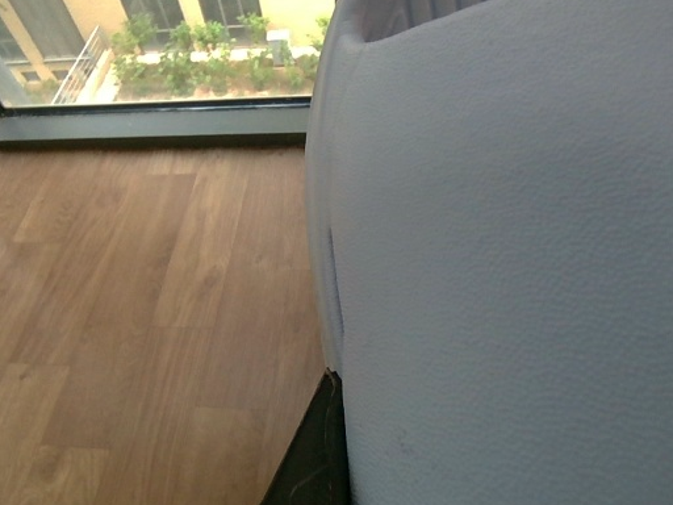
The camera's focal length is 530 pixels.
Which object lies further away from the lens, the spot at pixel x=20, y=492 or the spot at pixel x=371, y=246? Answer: spot at pixel x=20, y=492
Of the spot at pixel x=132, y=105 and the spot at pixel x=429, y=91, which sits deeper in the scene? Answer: spot at pixel x=132, y=105
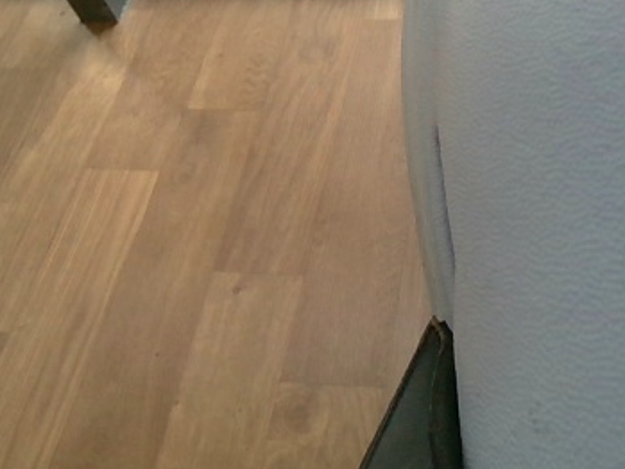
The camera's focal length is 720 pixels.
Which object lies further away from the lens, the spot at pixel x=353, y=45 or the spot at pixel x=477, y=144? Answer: spot at pixel x=353, y=45
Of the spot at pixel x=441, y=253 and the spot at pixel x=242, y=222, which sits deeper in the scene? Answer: spot at pixel x=242, y=222
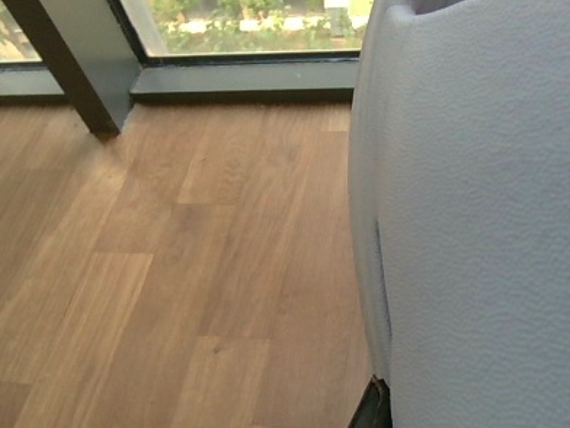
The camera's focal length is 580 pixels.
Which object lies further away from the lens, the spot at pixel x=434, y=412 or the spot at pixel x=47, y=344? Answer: spot at pixel x=47, y=344
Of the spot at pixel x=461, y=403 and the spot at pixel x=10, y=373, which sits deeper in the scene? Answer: spot at pixel x=10, y=373
